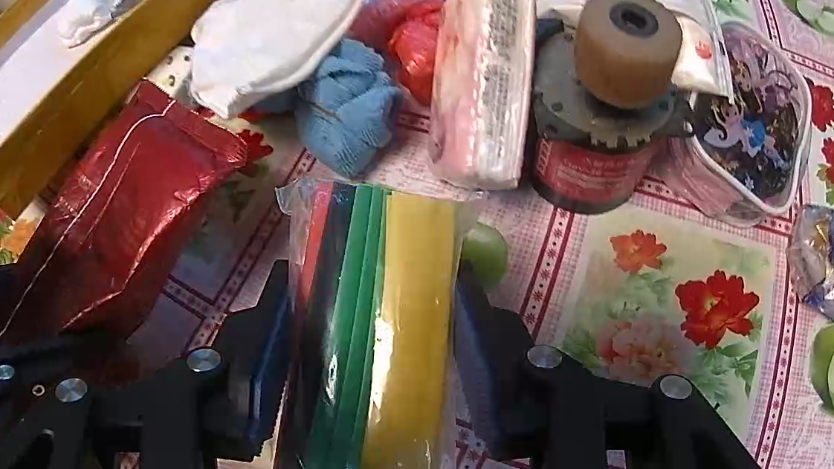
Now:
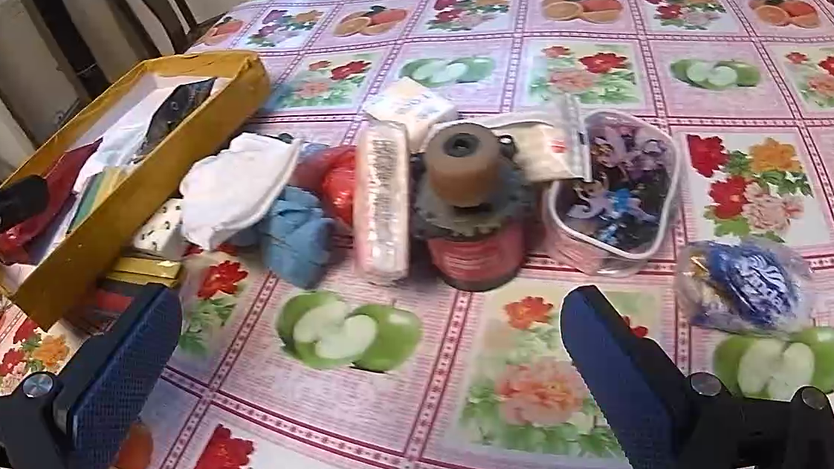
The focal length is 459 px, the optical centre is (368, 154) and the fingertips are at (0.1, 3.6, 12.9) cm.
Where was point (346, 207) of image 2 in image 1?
[422, 75]
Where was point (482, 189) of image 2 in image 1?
[654, 85]
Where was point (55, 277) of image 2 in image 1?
[30, 144]
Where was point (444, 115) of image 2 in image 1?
out of view
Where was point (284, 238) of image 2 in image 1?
[333, 110]
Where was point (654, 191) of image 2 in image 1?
[783, 133]
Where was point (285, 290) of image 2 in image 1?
[323, 177]
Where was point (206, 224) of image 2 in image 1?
[223, 81]
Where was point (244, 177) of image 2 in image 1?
[279, 20]
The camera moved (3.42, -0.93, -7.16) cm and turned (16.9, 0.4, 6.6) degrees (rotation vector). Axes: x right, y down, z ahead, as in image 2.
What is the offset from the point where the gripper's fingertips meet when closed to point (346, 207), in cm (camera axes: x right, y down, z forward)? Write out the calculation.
Same point in image 1: (422, 75)
Lens distortion: small
Without the rotation = (422, 75) rotated by (-16.9, -0.4, -6.6) degrees = (417, 206)
Disparity in x = 417 - 346 = 71 px
Pixels from centre = 417 - 368 = 49 px
Depth = (focal length × move right - pixels from centre × move ahead) / disparity = (459 × 3.42 - 49 × (-7.16)) / 71 = (1569.78 - (-350.84)) / 71 = 1920.62 / 71 = 27.1 cm
Right of the camera = (x - centre x) × depth / focal length = (346 - 368) × 27.1 / 459 = -1.3 cm
Down from the camera = (y - centre y) × depth / focal length = (207 - 154) × 27.1 / 459 = 3.1 cm
From the fingertips = (right, down, depth) - fingertips = (-1.3, 3.1, 27.1) - (0.1, 3.6, 12.9) = (-1.4, -0.5, 14.2) cm
Between the fingers? no
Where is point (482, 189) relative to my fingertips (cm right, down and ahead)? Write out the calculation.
Same point in image 1: (654, 85)
Lens distortion: too large to triangulate
Depth ≈ 18.9 cm
Right of the camera = (x - centre x) × depth / focal length = (482 - 368) × 18.9 / 459 = 4.7 cm
Down from the camera = (y - centre y) × depth / focal length = (189 - 154) × 18.9 / 459 = 1.4 cm
From the fingertips = (right, down, depth) - fingertips = (4.7, 1.4, 18.9) - (0.1, 3.6, 12.9) = (4.6, -2.2, 6.0) cm
Between the fingers? no
